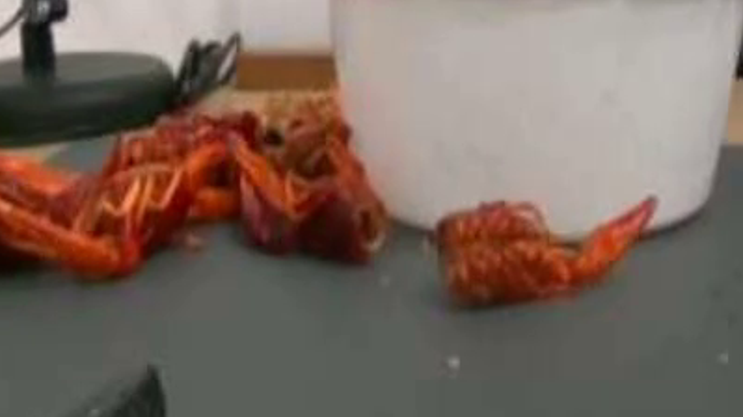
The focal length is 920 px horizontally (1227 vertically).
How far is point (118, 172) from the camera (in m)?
0.428
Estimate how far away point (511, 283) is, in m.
0.345
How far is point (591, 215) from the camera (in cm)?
39.5
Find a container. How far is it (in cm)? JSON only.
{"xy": [555, 77], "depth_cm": 36.9}
